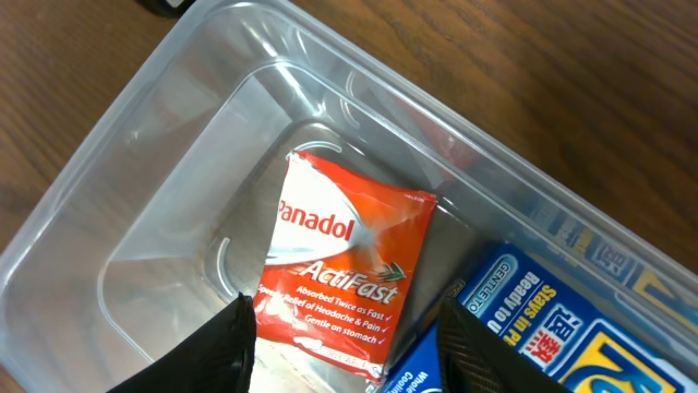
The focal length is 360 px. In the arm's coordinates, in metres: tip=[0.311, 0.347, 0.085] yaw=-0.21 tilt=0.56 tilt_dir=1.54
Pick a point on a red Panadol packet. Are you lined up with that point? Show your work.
Red Panadol packet: at (352, 222)
Where the gripper would land: (360, 292)
Error right in the image ≈ -0.003 m
Error up in the image ≈ 0.030 m
Image right, in the arm's axes = (cos(yaw), sin(yaw)) = (cos(-0.21), sin(-0.21)) = (0.978, -0.208)
Image up, in the arm's axes = (-sin(yaw), cos(yaw)) = (0.208, 0.978)
Move = error right × image right + error up × image up = -0.003 × (0.978, -0.208) + 0.030 × (0.208, 0.978) = (0.003, 0.030) m
Goal = tip + move = (0.311, 0.347) + (0.003, 0.030) = (0.314, 0.377) m
Length of the move = √(0.003² + 0.030²) = 0.030 m
Lined up (within 0.02 m)? 0.030 ≥ 0.02, so no
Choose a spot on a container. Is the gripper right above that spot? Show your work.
Container: at (136, 249)
Where the gripper would land: (360, 292)
Error right in the image ≈ -0.100 m
Error up in the image ≈ 0.017 m
Image right, in the arm's axes = (cos(yaw), sin(yaw)) = (cos(-0.21), sin(-0.21)) = (0.978, -0.208)
Image up, in the arm's axes = (-sin(yaw), cos(yaw)) = (0.208, 0.978)
Move = error right × image right + error up × image up = -0.100 × (0.978, -0.208) + 0.017 × (0.208, 0.978) = (-0.094, 0.037) m
Goal = tip + move = (0.311, 0.347) + (-0.094, 0.037) = (0.217, 0.384) m
Length of the move = √((-0.094)² + 0.037²) = 0.101 m
Lined up (within 0.02 m)? 0.101 ≥ 0.02, so no
